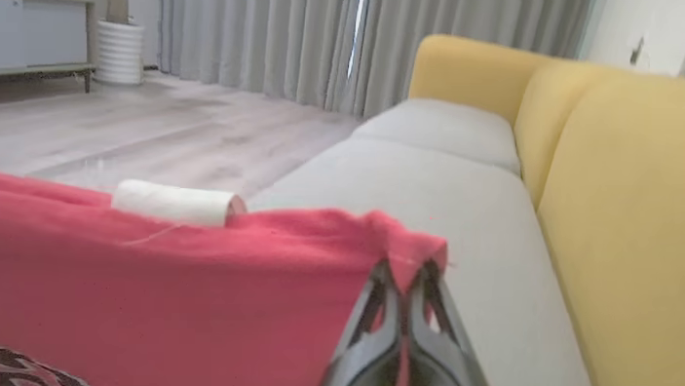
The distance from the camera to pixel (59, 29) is 8.4 feet.
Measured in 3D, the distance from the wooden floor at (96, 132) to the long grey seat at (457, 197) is 6.0 feet.
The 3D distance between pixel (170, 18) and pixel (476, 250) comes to 11.9 feet.
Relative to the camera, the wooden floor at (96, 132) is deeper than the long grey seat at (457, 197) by 4.2 feet.
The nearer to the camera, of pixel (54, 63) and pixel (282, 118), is pixel (54, 63).
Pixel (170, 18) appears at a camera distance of 12.3 feet.
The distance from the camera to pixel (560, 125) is 4.3 feet.
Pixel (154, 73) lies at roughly 12.2 feet from the camera.
